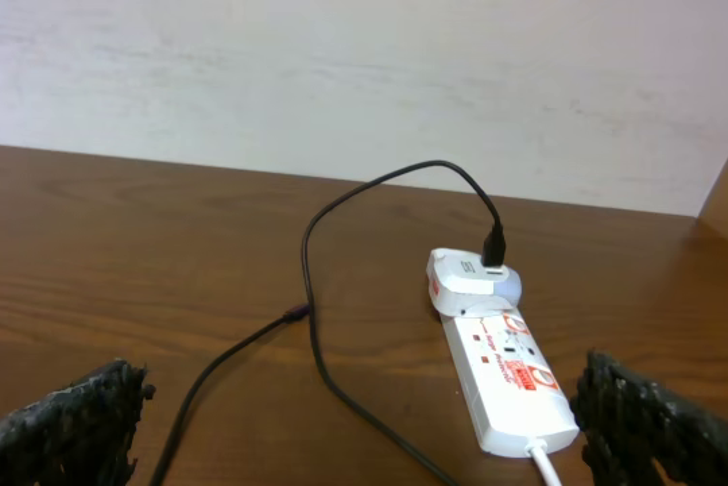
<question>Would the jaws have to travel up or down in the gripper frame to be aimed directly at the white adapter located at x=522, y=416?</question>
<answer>down</answer>
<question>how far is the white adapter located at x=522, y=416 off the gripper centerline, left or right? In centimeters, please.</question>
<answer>right by 10.8 centimeters</answer>
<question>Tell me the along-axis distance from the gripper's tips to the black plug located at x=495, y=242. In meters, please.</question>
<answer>0.251 meters</answer>
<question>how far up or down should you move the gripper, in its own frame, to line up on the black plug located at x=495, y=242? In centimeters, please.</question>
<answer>down by 7.7 centimeters</answer>
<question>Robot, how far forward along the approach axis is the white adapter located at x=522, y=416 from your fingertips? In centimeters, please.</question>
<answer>13.2 centimeters</answer>
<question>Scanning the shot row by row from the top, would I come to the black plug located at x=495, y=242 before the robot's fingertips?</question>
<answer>yes</answer>
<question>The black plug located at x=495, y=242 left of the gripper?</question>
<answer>no</answer>
